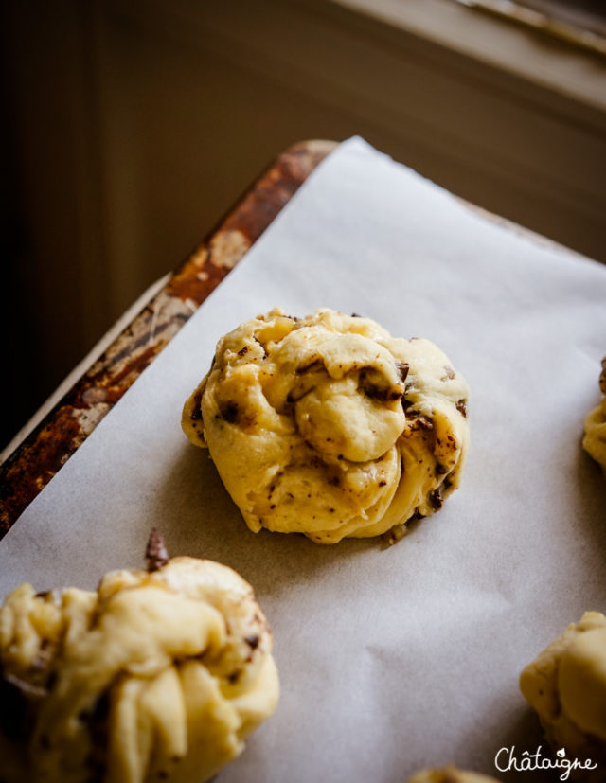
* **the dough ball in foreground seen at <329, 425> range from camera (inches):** 12.2
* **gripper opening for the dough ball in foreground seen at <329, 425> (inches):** 3.3
